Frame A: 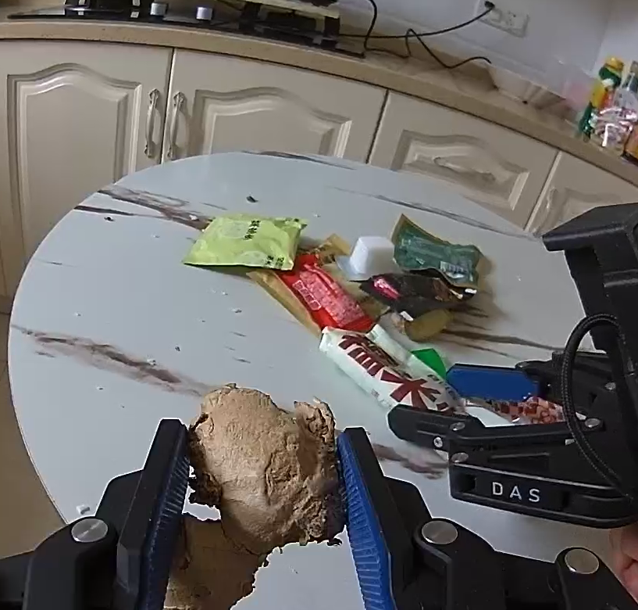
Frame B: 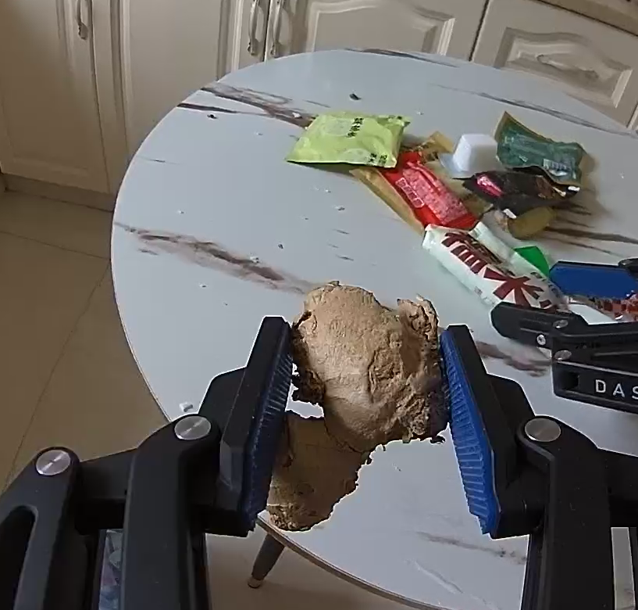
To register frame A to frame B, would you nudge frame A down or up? up
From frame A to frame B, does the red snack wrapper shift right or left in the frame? right
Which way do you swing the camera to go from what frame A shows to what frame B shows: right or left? left
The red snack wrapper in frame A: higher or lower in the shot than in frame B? lower
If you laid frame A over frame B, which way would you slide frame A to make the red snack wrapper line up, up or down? up
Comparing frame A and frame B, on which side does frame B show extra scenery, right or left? left
